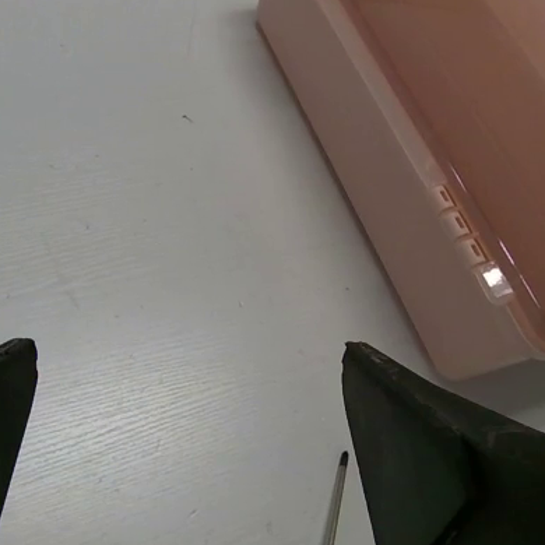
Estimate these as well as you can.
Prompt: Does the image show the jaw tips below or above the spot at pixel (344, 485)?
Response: above

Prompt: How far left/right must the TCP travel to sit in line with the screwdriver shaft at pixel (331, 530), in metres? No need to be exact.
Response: 0.08 m right

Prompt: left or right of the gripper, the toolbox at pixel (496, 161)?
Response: right

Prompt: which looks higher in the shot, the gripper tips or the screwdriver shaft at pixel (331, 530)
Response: the gripper tips

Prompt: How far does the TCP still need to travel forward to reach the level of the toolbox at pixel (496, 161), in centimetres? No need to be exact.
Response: around 17 cm

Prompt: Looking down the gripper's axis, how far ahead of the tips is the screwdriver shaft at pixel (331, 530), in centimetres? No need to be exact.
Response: around 2 cm

